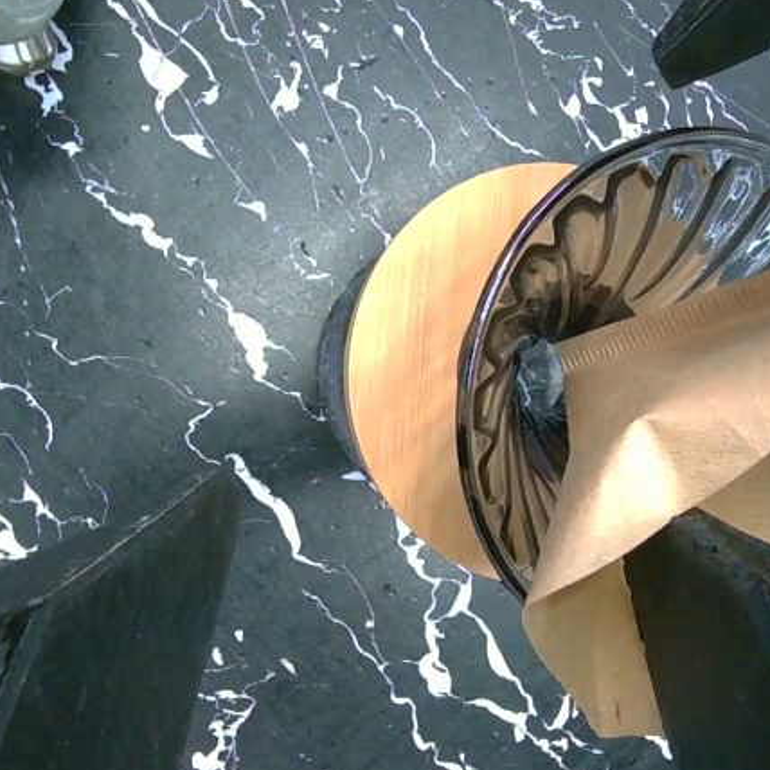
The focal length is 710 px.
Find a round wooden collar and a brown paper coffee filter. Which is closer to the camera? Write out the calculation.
Round wooden collar: pixel (416, 304), depth ≈ 19.0 cm
Brown paper coffee filter: pixel (695, 394), depth ≈ 11.5 cm
Comparison: 11.5 < 19.0
Closer: brown paper coffee filter
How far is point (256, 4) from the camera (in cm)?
28.0
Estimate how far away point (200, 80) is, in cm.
27.6
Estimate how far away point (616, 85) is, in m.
0.32
